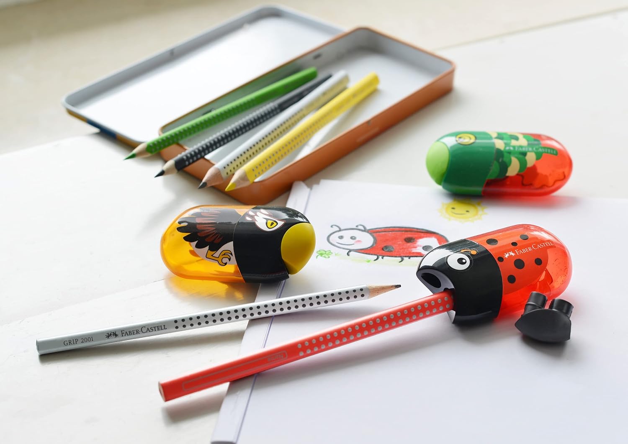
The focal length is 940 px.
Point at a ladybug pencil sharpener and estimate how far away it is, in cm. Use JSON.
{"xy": [497, 271], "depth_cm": 40.3}
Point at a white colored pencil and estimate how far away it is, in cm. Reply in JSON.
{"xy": [212, 318], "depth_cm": 40.8}
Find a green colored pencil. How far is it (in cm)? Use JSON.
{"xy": [223, 113], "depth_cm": 52.7}
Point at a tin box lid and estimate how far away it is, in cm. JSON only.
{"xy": [194, 72], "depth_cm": 59.0}
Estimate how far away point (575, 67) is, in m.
0.59
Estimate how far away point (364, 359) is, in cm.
40.0
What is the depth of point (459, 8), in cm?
71.6
